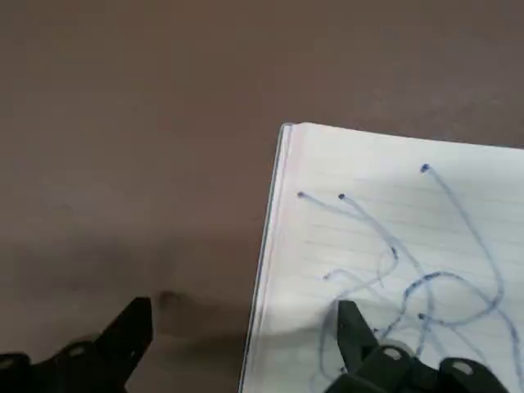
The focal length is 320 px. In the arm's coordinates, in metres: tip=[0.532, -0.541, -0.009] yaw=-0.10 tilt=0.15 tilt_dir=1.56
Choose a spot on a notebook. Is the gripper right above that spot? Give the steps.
Notebook: at (404, 227)
Spot straight below the gripper: (246, 304)
Offset right in the picture ≈ 0.072 m
Offset up in the picture ≈ 0.038 m
Picture right, in the arm's axes = (cos(yaw), sin(yaw)) = (cos(-0.10), sin(-0.10)) = (0.995, -0.100)
Picture up, in the arm's axes = (-sin(yaw), cos(yaw)) = (0.100, 0.995)
Move = offset right · picture right + offset up · picture up = 0.072 · (0.995, -0.100) + 0.038 · (0.100, 0.995) = (0.075, 0.031) m
New position = tip + move = (0.532, -0.541) + (0.075, 0.031) = (0.607, -0.510) m
Distance to move = √(0.075² + 0.031²) = 0.081 m
Lined up (within 0.02 m)? 0.081 ≥ 0.02, so no
